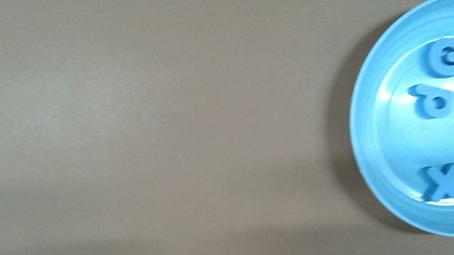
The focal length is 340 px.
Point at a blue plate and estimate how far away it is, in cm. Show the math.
Location: (427, 105)
Edge pixels: (426, 2), (426, 229)
Apparent size = 229 - 2 = 227 px
Physical size ≈ 18.2 cm
Distance from the camera = focal length · physical size / apparent size = 340 · 18.2 / 227 = 27.3 cm
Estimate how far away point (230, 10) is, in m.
0.289
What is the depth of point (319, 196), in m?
0.306
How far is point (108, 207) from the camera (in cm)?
30.6
